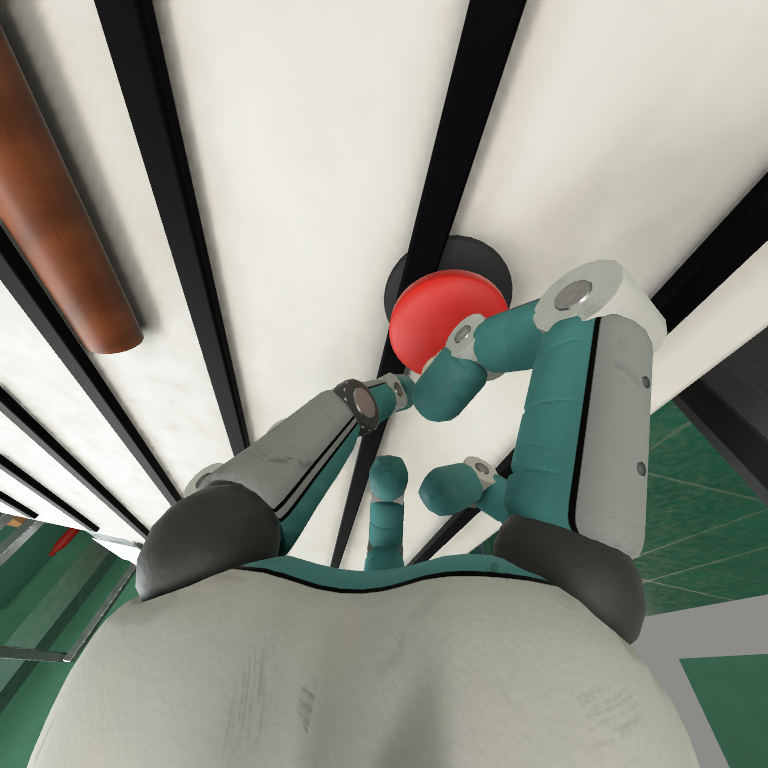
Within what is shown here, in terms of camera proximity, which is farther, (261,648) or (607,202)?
(607,202)

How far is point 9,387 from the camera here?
1.286 ft

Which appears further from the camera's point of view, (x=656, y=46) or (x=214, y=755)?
(x=656, y=46)

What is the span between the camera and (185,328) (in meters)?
0.278

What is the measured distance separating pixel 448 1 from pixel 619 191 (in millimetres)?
132

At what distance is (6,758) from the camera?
9.000 ft

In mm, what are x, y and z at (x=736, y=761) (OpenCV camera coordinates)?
(4866, 5211, 3831)

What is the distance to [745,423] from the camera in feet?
1.695

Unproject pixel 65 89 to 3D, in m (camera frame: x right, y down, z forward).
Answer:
(-0.193, -0.178, 0.168)

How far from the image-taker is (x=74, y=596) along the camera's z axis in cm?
272.7

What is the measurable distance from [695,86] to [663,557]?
11.439ft

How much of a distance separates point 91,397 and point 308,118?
0.421 metres

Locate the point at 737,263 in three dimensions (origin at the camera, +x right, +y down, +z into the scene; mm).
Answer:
(215, -73, 169)

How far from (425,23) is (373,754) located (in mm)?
234

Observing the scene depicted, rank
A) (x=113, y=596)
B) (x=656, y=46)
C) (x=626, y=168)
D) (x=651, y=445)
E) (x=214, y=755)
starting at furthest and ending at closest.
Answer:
(x=113, y=596), (x=651, y=445), (x=626, y=168), (x=656, y=46), (x=214, y=755)

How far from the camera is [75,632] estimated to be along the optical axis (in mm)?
3412

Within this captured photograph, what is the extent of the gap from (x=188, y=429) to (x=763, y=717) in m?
7.652

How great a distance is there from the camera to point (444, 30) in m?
0.134

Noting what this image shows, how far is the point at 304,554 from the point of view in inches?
28.66

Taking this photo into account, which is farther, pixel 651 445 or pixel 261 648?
pixel 651 445

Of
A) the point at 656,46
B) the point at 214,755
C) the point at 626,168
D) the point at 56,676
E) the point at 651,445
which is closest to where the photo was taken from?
the point at 214,755

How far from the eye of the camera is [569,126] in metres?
0.150

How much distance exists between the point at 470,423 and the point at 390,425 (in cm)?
9.3
